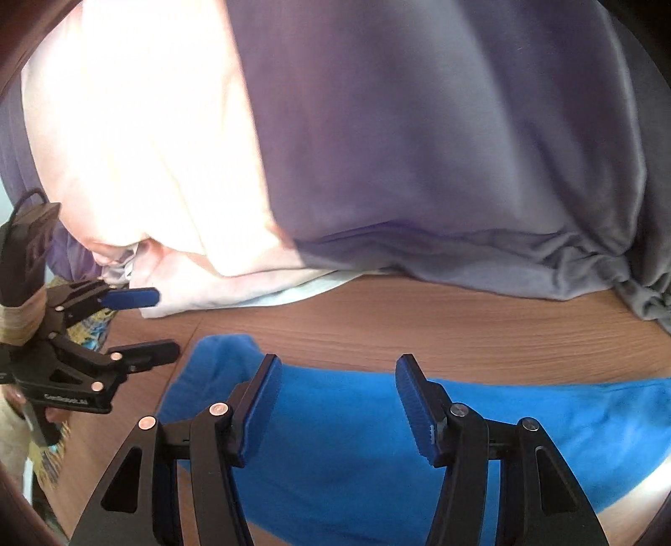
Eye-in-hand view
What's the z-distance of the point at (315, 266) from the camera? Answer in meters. 0.345 m
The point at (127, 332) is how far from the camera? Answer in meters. 0.390 m
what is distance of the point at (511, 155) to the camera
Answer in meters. 0.176 m
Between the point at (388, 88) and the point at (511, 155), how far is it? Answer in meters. 0.130 m
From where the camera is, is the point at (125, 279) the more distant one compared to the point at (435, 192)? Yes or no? yes
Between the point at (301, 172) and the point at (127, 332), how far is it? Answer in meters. 0.457 m
